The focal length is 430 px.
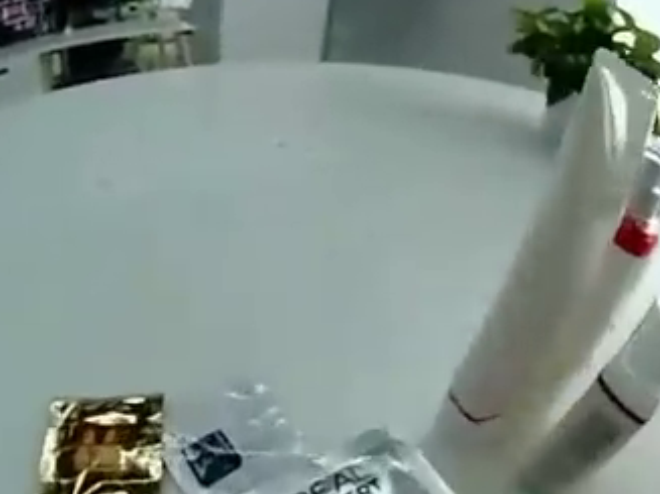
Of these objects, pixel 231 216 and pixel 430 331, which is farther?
pixel 231 216

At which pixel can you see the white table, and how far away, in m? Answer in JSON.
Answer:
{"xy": [114, 224], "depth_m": 0.324}

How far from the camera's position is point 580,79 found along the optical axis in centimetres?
65.1

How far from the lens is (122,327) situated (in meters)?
0.23

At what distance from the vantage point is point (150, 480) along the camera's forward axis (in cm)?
15.7

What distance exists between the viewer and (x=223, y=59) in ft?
7.89

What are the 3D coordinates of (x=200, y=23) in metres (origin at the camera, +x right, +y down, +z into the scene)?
(-0.793, -1.523, 2.457)

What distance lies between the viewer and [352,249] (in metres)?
0.33

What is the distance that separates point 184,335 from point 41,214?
22.2 cm

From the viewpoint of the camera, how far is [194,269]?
287 millimetres

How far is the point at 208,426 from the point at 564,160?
188mm

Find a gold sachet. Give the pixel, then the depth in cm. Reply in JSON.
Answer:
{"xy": [99, 452], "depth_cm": 16.3}

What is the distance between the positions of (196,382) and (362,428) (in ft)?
0.30

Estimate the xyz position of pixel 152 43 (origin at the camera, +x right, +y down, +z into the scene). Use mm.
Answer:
(-1249, -1586, 2733)

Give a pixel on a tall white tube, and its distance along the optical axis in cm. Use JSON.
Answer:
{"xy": [558, 255], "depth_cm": 12.6}

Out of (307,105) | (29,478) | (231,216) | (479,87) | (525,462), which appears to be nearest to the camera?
(29,478)

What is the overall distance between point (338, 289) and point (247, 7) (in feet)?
8.36

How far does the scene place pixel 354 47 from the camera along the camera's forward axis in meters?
3.09

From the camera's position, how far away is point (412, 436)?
199 mm

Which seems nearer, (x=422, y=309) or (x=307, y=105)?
(x=422, y=309)

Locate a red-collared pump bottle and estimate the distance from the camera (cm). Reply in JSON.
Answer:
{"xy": [638, 224], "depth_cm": 15.1}

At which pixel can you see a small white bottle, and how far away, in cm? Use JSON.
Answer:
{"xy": [634, 396], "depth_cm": 12.3}
